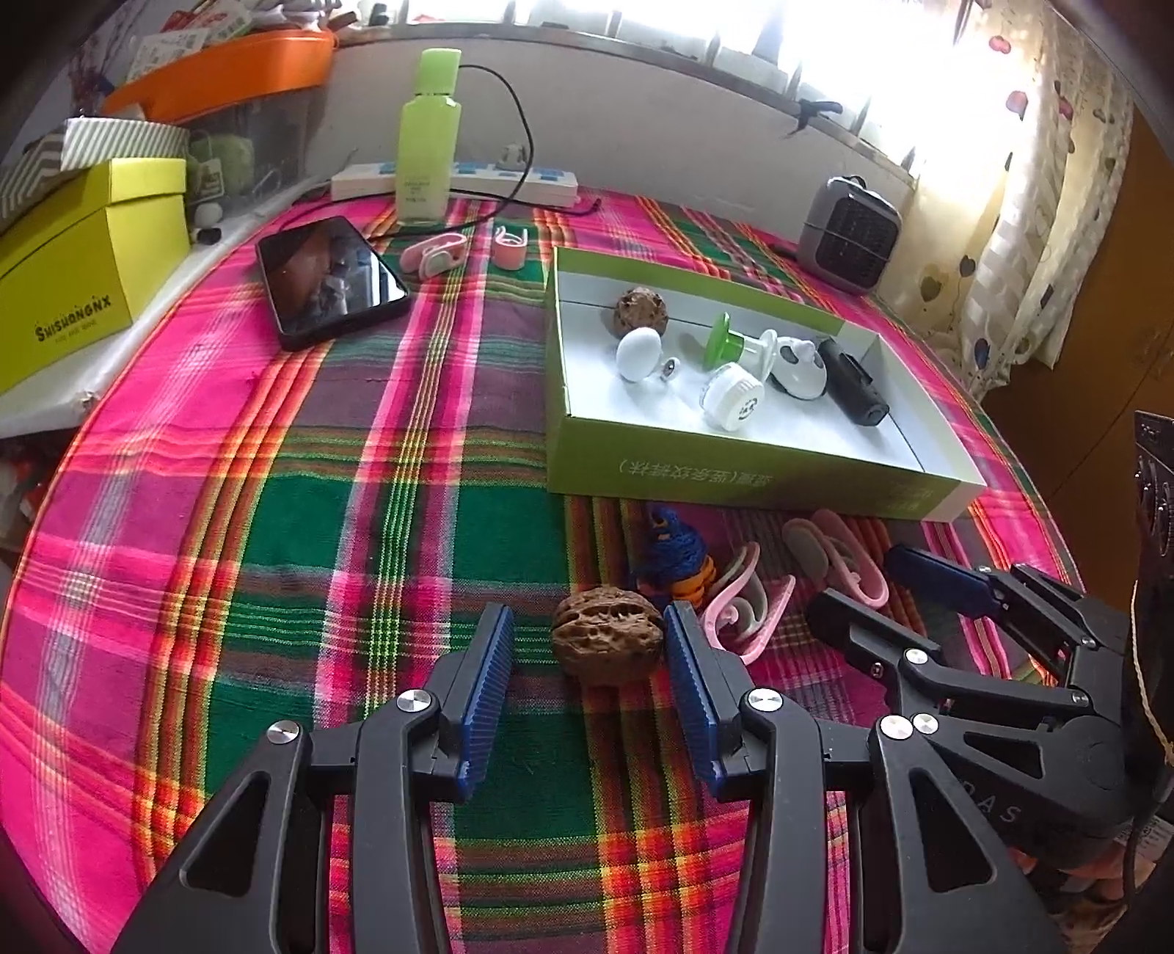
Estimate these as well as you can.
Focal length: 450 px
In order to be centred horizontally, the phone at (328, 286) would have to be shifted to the right.
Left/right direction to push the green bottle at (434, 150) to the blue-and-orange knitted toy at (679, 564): right.
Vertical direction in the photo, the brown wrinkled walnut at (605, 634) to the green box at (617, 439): up.
